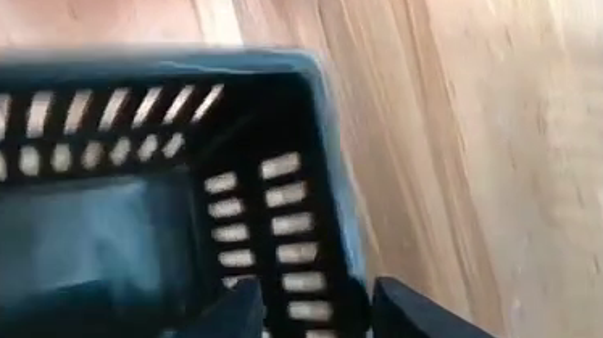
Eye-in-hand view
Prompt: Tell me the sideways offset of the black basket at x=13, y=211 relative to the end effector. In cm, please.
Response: That's 8.4 centimeters to the left.

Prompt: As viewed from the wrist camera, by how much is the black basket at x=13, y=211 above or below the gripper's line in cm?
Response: Looks like 0.3 centimeters up.

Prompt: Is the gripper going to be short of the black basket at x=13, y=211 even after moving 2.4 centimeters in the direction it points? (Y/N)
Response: Y.

